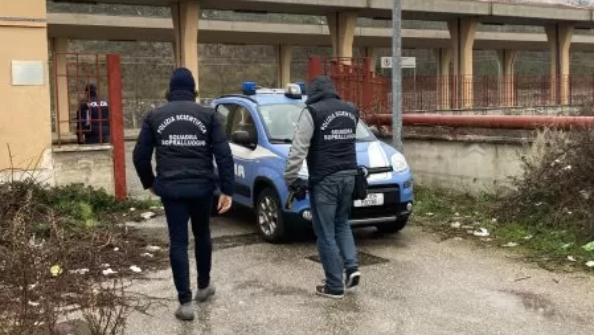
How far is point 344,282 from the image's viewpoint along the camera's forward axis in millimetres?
6478

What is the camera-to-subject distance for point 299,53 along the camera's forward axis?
63.3m

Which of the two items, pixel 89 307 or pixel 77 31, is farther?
pixel 77 31

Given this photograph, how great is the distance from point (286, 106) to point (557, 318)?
481 cm

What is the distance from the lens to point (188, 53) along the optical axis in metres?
23.5

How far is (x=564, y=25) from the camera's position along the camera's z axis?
3312cm

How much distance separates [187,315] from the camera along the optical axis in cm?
568

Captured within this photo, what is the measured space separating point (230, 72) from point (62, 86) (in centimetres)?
3679

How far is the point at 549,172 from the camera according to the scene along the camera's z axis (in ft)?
28.8

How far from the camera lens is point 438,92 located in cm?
2287

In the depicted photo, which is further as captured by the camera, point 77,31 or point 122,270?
point 77,31

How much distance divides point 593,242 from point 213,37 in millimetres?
31662

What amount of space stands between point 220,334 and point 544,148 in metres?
5.47

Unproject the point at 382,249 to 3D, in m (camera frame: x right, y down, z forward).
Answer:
(0.98, 0.93, 8.10)

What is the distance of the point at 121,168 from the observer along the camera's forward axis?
10524 mm

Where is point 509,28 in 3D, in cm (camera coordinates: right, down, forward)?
(1548, -1009, 5157)

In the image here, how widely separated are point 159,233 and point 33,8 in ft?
11.4

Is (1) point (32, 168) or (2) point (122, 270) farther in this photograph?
(1) point (32, 168)

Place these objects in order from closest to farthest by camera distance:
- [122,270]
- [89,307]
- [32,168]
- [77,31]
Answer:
[89,307], [122,270], [32,168], [77,31]

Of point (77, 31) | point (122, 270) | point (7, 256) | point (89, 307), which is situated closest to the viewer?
point (89, 307)

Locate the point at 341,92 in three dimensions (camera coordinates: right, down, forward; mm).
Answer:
(849, -1420, 13467)

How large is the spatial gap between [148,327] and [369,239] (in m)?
3.71

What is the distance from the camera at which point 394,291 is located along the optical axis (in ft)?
21.0
